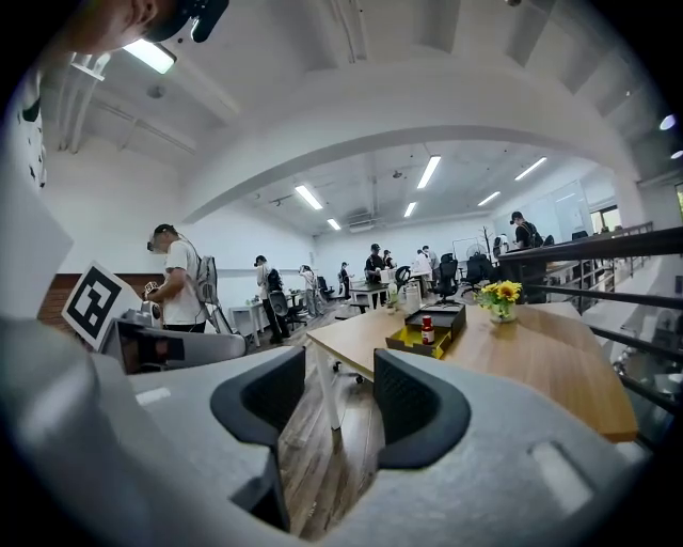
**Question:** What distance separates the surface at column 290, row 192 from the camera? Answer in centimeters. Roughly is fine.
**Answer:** It's about 377cm away.

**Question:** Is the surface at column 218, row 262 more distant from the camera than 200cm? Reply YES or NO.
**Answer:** YES

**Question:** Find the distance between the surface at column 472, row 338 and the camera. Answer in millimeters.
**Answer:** Roughly 480mm from the viewpoint.

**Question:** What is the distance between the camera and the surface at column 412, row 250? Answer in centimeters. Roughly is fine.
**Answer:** It's about 555cm away.

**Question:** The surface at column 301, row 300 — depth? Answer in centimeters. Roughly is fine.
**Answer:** 508cm from the camera.

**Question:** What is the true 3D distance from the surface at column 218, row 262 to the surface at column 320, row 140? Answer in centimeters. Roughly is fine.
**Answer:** 275cm

